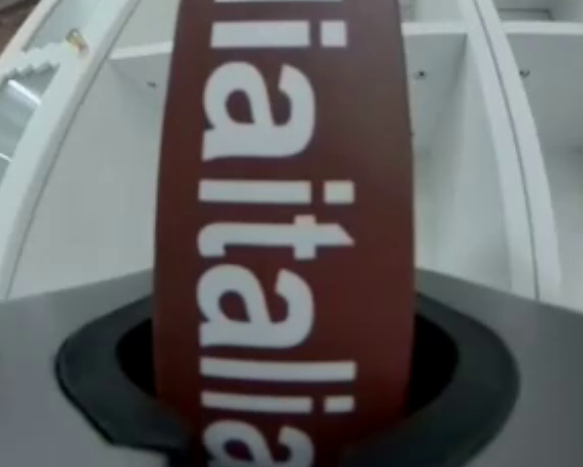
Point x=383, y=76 to point x=46, y=152, how far?
(A) 0.469m
(B) 0.328m
B

Which sits further from the lens, point x=121, y=13 or point x=489, y=265?
(A) point x=489, y=265
(B) point x=121, y=13
B

Would you say point x=125, y=220 sits under 0.54m away from the camera?
(A) No
(B) Yes
B

Point x=330, y=23 is how far from the camera?
(A) 0.125m
(B) 0.193m
(C) 0.081m
(D) 0.053m
D

Estimate the distance from the camera to point x=88, y=111.
(A) 0.167m
(B) 0.285m
B

Tell me the distance from the camera to point x=46, y=152.
(A) 0.463m
(B) 0.251m
B

